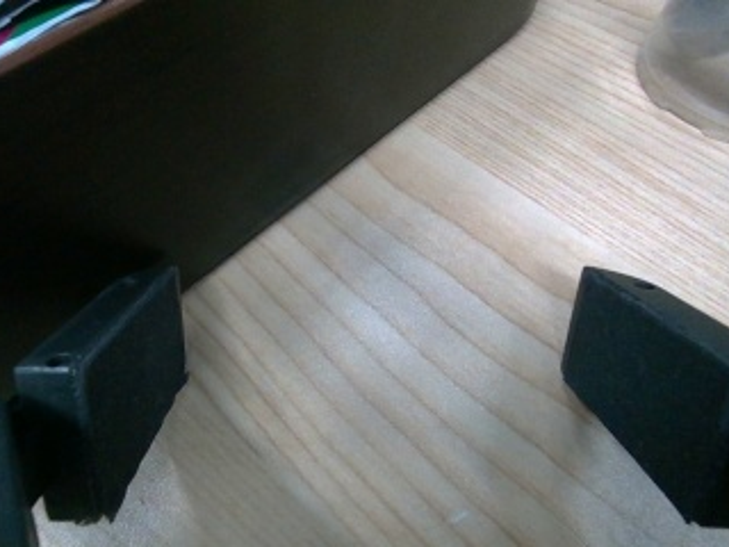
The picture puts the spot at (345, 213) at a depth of 4.8 inches.
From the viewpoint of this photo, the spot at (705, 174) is 5.2 inches away.
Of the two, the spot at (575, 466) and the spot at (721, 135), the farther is the spot at (721, 135).
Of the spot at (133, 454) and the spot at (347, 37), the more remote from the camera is the spot at (347, 37).
